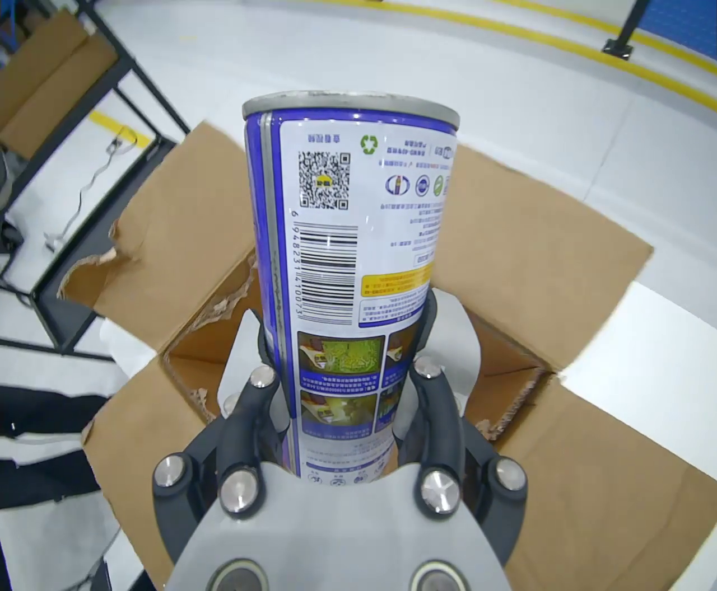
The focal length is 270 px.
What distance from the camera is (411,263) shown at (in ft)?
0.267

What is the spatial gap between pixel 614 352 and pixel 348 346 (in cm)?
43.2

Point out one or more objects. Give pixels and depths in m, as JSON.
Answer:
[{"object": "box", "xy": [503, 252], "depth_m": 0.244}, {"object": "can", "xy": [348, 236], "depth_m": 0.071}]

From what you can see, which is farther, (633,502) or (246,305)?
(246,305)

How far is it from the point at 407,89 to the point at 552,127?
2.470 ft

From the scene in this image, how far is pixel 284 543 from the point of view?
2.16 inches

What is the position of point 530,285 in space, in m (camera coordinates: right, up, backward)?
(0.153, 0.006, -0.233)

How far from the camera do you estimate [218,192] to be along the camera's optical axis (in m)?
0.302

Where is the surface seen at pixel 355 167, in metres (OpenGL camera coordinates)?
(0.000, 0.029, -0.063)

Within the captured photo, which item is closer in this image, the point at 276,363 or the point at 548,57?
the point at 276,363

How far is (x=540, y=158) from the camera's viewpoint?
3.836 ft

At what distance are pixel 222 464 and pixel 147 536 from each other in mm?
274

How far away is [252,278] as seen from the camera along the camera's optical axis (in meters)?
0.340

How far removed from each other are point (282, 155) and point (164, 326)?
1.006ft

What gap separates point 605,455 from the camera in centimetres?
18.1

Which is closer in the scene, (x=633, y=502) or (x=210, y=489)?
(x=210, y=489)

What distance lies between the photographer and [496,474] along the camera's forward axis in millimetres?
68

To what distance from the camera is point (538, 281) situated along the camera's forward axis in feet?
0.759
